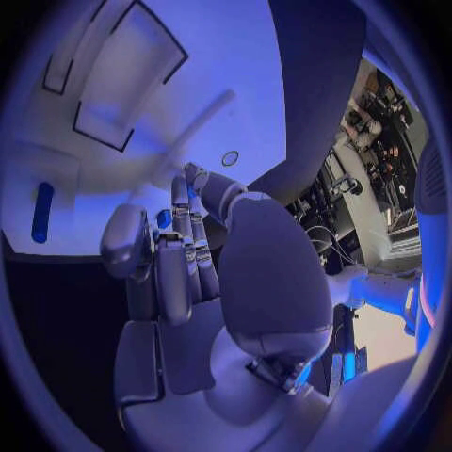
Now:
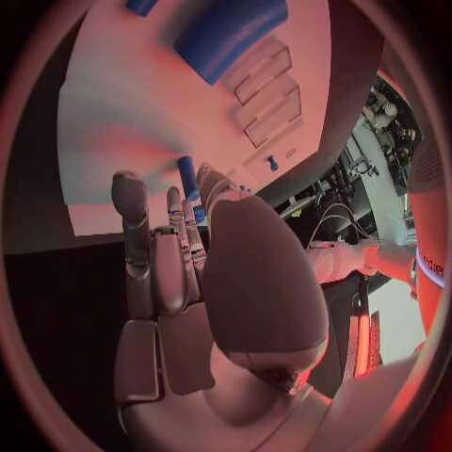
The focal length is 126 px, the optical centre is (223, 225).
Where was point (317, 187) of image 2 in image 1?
[298, 207]
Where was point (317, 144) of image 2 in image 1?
[285, 151]
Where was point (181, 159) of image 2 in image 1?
[45, 186]
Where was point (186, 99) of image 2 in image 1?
out of view
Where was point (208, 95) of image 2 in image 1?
out of view
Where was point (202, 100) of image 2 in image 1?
out of view
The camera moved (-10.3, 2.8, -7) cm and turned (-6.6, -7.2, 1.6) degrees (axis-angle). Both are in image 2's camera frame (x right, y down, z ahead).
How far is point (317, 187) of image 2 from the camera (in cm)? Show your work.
Same point in image 1: (298, 207)
Lens distortion: too large to triangulate
Depth ≈ 113.5 cm
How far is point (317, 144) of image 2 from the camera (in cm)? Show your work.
Same point in image 1: (285, 151)
Lens distortion: too large to triangulate
Depth ≈ 22.6 cm
